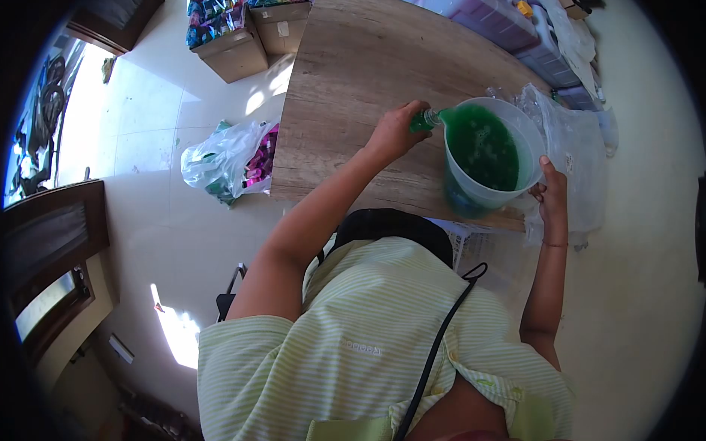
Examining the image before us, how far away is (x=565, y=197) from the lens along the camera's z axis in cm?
25.5

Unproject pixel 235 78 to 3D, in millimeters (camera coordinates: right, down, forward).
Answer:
(-624, -756, 941)

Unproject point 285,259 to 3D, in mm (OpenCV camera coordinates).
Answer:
(-81, 47, 266)

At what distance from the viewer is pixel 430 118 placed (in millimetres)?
348

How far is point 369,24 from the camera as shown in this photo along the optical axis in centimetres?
41.3

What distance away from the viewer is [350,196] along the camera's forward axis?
33.0 centimetres

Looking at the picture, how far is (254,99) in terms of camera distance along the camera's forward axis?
1041 millimetres

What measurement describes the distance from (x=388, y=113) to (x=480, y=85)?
0.388m

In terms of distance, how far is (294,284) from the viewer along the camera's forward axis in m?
0.276

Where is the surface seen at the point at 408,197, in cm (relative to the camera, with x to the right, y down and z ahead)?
(13.0, -5.3, 52.9)

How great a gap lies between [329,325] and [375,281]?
0.201 ft

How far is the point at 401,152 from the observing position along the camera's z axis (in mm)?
352

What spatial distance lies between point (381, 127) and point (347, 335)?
30.0cm

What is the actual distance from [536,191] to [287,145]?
1.605ft

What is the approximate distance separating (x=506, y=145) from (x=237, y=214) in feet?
4.073

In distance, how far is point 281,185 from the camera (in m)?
0.481

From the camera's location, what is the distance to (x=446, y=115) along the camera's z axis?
0.323 m

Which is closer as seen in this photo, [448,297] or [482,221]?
[448,297]

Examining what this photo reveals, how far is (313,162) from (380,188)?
0.521 feet
